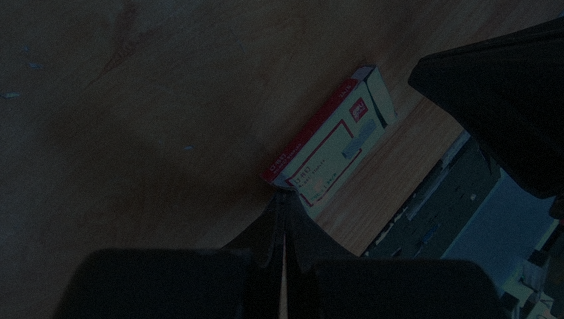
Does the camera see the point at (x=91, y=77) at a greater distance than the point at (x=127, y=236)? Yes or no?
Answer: No.
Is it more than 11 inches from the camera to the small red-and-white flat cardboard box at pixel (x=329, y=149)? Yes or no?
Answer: No.
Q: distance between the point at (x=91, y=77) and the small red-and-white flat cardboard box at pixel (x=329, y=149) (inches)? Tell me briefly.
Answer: Around 4.0 inches.
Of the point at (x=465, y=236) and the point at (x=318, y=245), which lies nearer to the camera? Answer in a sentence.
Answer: The point at (x=318, y=245) sits closer.
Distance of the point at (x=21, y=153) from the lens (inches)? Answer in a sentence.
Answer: I'd say 3.5 inches.
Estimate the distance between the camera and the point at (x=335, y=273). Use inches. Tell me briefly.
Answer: 1.3 inches from the camera.
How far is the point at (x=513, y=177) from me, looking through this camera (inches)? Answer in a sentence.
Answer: It's 5.1 inches away.
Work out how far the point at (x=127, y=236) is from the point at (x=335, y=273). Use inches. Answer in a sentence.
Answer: I get 4.3 inches.
